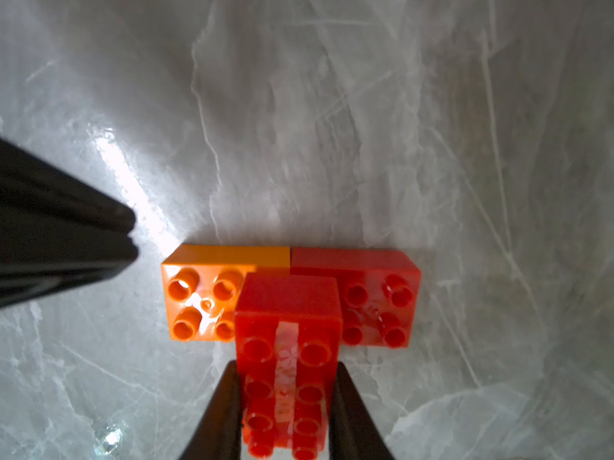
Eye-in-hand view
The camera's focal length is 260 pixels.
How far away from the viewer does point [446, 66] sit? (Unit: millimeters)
98 millimeters
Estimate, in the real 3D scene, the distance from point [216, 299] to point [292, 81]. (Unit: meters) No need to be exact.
0.08 meters
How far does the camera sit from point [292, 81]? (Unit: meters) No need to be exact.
0.10 meters
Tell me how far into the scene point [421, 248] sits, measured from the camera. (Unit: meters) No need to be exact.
0.12 meters
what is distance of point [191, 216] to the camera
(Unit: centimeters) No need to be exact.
11 centimeters
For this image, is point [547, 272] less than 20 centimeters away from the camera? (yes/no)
Yes
